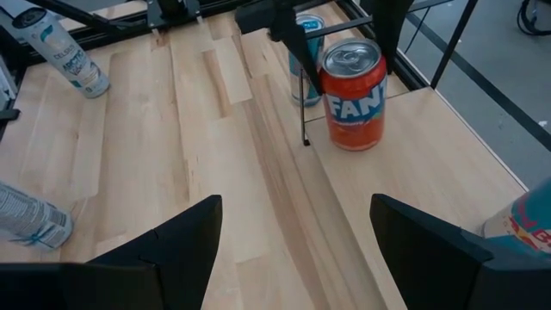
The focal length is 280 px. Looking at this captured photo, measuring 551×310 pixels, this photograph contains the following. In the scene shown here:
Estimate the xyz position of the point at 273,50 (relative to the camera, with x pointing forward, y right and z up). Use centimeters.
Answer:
(56.4, -0.1, 21.5)

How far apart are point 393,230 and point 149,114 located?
49.9 centimetres

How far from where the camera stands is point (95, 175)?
0.441 meters

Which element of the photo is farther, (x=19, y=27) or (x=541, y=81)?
(x=541, y=81)

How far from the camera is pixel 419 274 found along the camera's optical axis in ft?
0.253

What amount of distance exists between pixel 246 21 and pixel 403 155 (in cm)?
24.6

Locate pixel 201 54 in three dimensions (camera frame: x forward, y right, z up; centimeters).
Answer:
(58.2, -15.3, 21.3)

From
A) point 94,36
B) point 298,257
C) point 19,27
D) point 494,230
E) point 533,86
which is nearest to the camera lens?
point 494,230

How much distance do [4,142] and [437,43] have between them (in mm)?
2103

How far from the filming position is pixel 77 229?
0.391m

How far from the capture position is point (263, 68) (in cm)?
53.5

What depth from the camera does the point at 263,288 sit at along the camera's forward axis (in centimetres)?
32.1

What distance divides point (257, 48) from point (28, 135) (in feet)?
1.522

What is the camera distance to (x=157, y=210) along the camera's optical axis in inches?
15.49

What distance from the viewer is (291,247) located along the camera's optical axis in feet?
1.130

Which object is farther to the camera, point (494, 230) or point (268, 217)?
point (268, 217)

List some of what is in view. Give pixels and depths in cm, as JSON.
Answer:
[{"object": "upright orange aluminium can", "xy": [353, 92], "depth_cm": 25.6}]

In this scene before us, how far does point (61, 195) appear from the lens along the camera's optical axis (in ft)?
1.399
